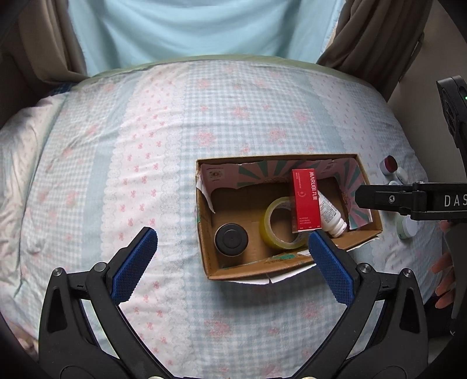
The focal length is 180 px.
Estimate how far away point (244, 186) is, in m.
0.35
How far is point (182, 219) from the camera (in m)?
0.32
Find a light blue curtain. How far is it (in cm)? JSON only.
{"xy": [204, 29], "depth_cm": 62.3}
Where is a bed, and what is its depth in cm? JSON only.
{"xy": [146, 163], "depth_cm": 36.6}
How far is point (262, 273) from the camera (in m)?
0.21
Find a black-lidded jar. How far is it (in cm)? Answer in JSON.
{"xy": [231, 239], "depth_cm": 26.8}
